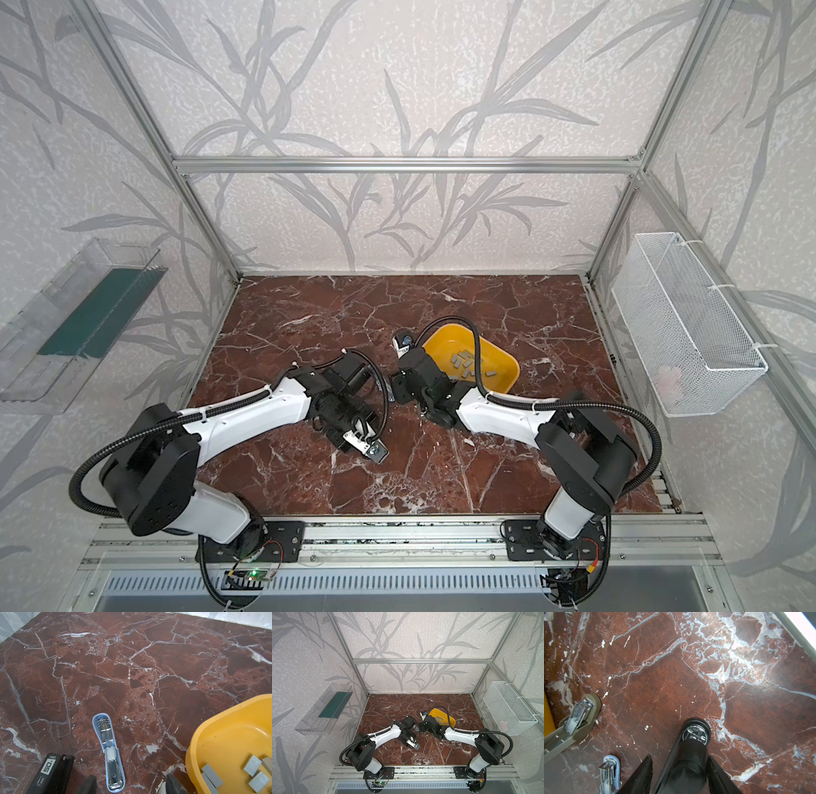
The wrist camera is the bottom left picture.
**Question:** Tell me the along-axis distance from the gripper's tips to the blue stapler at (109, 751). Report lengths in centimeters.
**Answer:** approx. 8.6 cm

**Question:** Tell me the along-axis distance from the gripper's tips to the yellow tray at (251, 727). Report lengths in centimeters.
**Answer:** approx. 10.1 cm

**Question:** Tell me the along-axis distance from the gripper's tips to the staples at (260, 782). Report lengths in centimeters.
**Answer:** approx. 4.3 cm

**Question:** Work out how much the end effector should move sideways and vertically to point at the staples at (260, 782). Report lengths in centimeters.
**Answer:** right 17.6 cm / down 6.6 cm

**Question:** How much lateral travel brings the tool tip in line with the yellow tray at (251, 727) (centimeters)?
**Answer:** right 19.7 cm

